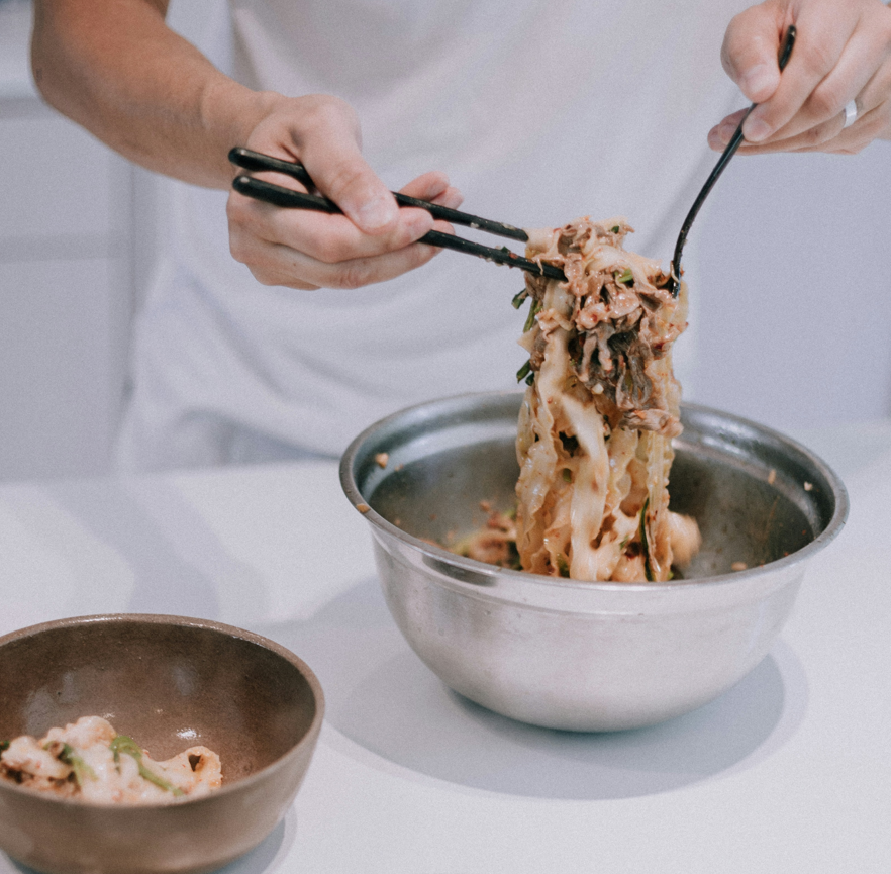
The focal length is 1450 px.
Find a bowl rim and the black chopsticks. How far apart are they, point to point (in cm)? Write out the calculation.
Bowl rim: pixel (586, 584), depth ≈ 65.0 cm
Black chopsticks: pixel (332, 207), depth ≈ 72.6 cm
Gap in the image plane ≈ 21.7 cm
Depth gap = 72.6 − 65.0 = 7.6 cm
Distance = √(gap in the image plane² + depth gap²) = √(21.7² + 7.6²) = 23.0 cm
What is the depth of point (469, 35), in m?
1.015
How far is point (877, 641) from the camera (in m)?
0.837
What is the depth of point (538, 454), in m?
0.798
